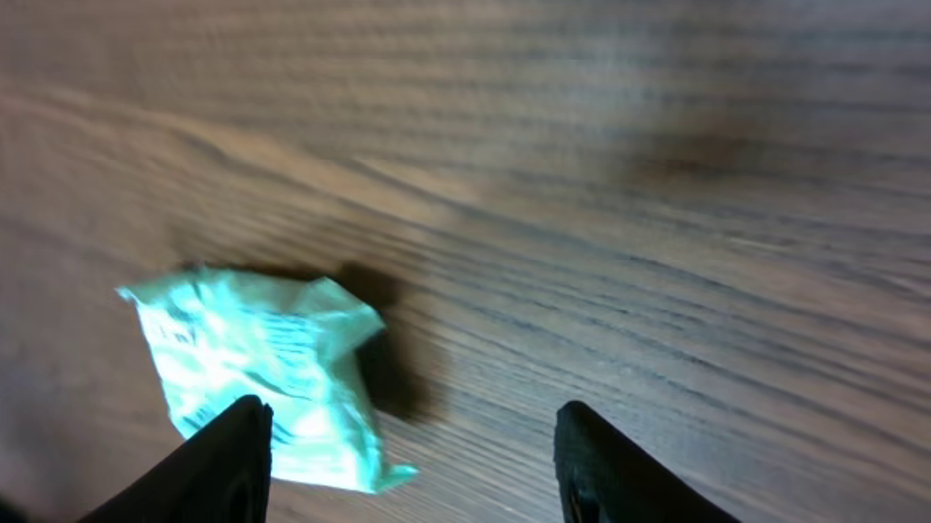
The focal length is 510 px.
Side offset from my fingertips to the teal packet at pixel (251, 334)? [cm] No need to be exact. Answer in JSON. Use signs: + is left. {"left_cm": 5}
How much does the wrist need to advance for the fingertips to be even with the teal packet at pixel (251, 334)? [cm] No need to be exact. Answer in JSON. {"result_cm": 6}
